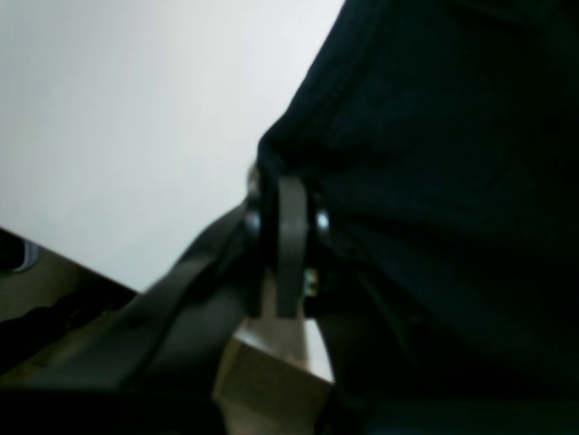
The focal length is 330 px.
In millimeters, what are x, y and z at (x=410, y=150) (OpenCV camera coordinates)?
(48, -27, 133)

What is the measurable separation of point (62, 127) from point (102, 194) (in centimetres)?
3.2

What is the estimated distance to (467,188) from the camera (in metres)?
0.135

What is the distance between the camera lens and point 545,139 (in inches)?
5.06

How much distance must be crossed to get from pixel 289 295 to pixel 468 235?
0.081 meters

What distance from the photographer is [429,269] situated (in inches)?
5.33

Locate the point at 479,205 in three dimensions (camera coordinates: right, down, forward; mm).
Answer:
(76, -5, 135)

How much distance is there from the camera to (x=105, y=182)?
4.98 inches

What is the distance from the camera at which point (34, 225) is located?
0.425 ft

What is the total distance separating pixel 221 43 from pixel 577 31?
12.8 cm

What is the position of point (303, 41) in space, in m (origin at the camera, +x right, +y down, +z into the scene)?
(0.005, -0.065, 0.121)

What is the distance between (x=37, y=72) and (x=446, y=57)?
160 mm

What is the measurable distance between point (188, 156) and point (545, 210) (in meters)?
0.143

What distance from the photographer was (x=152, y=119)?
0.410 feet

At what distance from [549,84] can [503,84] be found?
0.016 metres

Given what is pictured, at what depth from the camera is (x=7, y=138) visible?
129 mm

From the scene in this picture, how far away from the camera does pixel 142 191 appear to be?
126mm

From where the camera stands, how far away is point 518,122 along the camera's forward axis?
0.129 m
